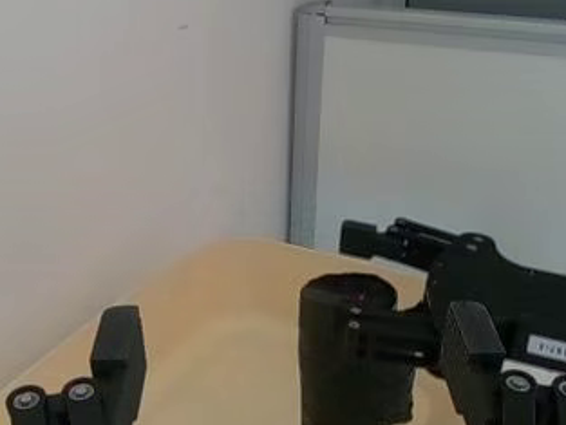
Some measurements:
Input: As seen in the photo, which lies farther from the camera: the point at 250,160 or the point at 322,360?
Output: the point at 250,160
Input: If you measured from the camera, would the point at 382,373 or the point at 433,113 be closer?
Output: the point at 382,373
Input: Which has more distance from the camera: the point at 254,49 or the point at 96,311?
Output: the point at 254,49
